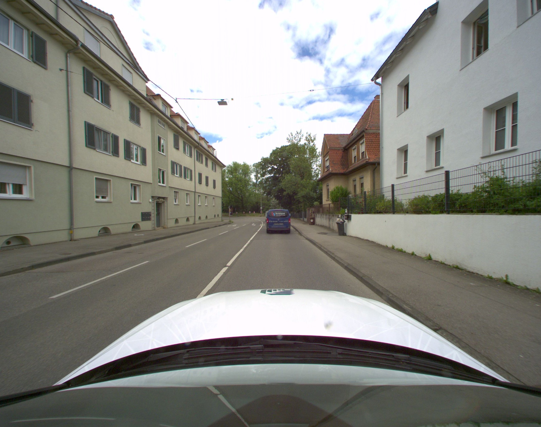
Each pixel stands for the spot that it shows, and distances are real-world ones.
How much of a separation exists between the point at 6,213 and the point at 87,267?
565 cm

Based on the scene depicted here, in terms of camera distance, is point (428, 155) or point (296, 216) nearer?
point (428, 155)

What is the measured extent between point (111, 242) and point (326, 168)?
19892 millimetres

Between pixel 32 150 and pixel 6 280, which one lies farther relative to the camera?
pixel 32 150

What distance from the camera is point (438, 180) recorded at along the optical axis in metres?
7.07

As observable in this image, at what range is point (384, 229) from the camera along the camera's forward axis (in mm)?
8383

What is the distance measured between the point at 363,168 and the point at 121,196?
1801 centimetres

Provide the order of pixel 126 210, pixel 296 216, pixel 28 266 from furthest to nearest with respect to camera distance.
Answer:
pixel 296 216 → pixel 126 210 → pixel 28 266

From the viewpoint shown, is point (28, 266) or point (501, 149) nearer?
point (501, 149)

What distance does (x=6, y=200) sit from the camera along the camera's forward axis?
26.1 feet

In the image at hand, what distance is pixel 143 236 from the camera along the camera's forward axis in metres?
12.7

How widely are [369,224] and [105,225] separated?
50.4 ft

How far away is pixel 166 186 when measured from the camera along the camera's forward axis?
19.2 metres

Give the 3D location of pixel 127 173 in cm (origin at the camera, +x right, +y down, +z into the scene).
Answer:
(-1041, -274, 1431)

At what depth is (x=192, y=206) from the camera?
26033 mm

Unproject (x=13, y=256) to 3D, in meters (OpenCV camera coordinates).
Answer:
(-8.83, 1.47, 6.86)

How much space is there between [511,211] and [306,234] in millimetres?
9719

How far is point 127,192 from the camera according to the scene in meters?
14.4

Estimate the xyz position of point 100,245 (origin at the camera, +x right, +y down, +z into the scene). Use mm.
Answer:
(-7783, 1481, 9085)

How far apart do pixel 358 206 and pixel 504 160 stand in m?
6.60

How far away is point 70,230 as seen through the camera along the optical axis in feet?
34.0

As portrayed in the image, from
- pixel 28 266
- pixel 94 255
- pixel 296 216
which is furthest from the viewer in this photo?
pixel 296 216

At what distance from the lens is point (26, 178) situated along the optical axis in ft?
28.5
